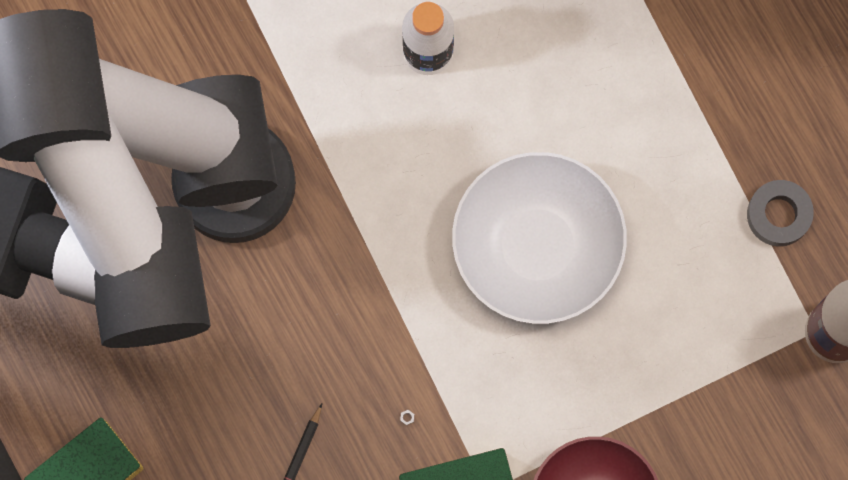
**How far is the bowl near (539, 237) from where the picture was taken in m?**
2.41 m

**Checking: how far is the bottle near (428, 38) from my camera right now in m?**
2.34 m

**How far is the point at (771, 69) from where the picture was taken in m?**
2.44 m

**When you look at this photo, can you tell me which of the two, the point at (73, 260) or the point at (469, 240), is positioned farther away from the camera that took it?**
the point at (469, 240)

